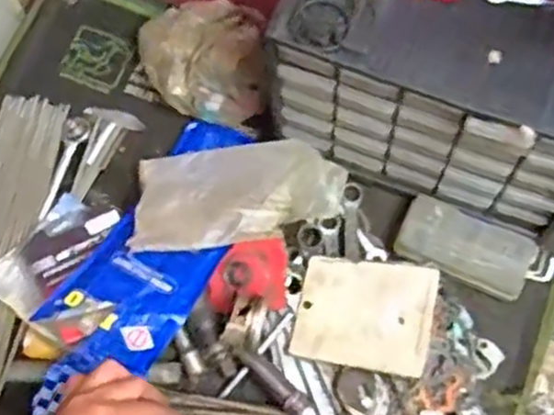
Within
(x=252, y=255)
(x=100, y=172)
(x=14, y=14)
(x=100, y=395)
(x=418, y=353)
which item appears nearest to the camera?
(x=100, y=395)

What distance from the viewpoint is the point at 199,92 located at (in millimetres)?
773

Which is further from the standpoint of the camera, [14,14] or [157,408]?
[14,14]

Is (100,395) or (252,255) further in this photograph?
(252,255)

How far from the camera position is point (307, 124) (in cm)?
72.0

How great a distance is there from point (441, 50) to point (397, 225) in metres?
0.21

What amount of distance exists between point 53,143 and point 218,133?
0.18 m

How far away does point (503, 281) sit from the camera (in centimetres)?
71.8

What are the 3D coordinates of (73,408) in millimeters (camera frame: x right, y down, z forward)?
(-147, 145, 527)

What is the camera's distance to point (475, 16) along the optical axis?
60.7cm

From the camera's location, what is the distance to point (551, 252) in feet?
2.41

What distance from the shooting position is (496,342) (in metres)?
0.73

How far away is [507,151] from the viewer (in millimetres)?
618

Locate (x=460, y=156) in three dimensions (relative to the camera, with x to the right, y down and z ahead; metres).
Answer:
(0.167, -0.046, 0.666)

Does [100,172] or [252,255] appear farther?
[100,172]

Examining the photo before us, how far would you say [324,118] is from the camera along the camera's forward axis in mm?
704

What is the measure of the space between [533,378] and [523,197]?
17.4 centimetres

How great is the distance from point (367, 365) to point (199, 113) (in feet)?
1.04

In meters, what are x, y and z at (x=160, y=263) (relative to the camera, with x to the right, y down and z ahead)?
(-0.111, 0.054, 0.694)

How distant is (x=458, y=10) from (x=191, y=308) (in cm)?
36.1

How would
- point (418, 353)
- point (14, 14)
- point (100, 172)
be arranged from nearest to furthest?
point (418, 353) < point (100, 172) < point (14, 14)

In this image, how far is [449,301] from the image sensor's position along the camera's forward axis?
699 mm

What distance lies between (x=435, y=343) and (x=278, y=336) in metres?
0.15
